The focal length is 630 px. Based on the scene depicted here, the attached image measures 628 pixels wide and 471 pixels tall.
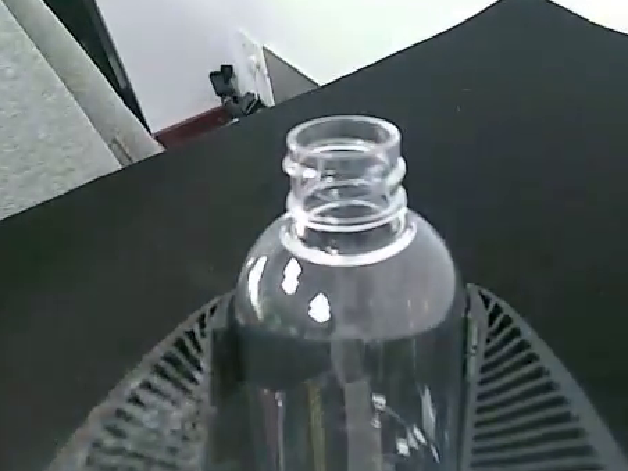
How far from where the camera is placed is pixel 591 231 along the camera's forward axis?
1.046ft

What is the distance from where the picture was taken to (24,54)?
0.453 metres

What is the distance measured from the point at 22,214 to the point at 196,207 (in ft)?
0.451

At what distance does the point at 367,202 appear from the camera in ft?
0.361

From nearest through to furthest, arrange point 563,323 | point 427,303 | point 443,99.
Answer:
point 427,303
point 563,323
point 443,99

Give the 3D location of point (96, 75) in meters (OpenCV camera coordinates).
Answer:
(-0.179, -0.132, 0.528)

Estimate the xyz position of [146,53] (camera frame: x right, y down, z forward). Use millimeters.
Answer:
(-373, -407, 1418)

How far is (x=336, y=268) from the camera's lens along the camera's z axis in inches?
4.35

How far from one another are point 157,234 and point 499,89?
0.819 feet

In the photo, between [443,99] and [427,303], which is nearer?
[427,303]

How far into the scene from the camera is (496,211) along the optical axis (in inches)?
13.60

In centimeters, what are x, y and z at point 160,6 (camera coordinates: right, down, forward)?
(-33.0, -49.4, 135.8)

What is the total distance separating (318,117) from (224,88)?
101.7cm

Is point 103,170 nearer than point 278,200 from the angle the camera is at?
No

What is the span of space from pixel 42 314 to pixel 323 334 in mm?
318

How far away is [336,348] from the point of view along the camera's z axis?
0.109m

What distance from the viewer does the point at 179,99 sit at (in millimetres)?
1498

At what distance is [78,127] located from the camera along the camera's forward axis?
1.602 ft

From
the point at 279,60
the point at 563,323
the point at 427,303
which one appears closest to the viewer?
the point at 427,303

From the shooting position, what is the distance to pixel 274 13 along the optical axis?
3.515ft

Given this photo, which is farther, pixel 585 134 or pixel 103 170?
pixel 103 170

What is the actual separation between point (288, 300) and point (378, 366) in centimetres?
1.9

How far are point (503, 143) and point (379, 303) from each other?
11.93 inches
